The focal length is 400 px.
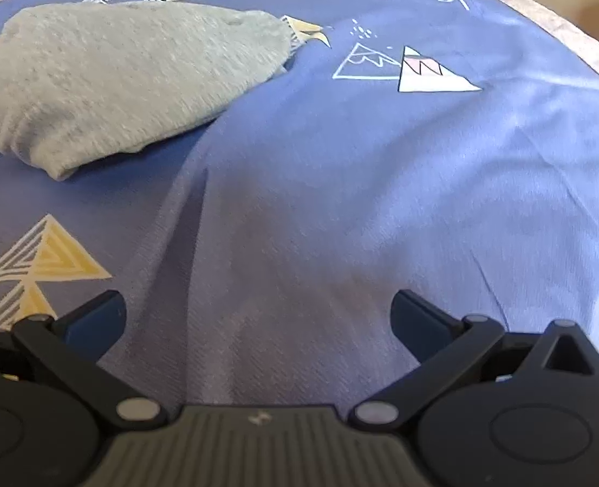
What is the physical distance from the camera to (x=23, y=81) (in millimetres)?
200

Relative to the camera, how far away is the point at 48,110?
199mm

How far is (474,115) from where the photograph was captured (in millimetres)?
293

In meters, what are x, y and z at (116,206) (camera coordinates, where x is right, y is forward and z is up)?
(-0.109, 0.224, 0.021)

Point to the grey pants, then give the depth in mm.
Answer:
(114,83), 221 mm

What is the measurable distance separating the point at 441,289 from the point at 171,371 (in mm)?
130

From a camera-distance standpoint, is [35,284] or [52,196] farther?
[52,196]

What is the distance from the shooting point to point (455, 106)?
0.308 m

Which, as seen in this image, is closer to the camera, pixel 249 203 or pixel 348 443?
pixel 348 443

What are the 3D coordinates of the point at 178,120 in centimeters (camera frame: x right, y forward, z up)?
(-7.7, 24.2, 7.8)

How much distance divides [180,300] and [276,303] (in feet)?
0.145

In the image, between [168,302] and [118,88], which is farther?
[118,88]

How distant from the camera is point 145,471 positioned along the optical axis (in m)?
0.045

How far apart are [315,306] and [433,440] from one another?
0.429 feet

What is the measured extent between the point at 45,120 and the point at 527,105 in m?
0.385

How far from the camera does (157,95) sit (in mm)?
238

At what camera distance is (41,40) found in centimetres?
20.3

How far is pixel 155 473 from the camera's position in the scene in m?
0.045

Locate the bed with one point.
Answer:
(374, 132)
